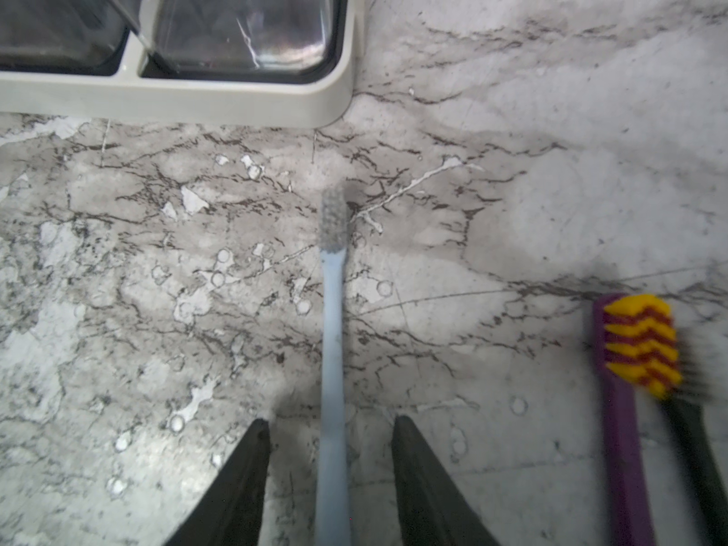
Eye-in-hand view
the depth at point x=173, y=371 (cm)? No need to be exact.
It's roughly 10 cm from the lens.
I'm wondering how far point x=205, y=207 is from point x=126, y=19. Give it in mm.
About 59 mm apart.
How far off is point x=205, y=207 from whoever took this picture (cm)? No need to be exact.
Depth: 11 cm.
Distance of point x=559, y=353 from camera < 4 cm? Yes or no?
No.
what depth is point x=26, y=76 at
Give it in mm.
The camera is 95 mm from point x=26, y=76.
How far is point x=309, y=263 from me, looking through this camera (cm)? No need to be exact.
I'd say 11 cm.
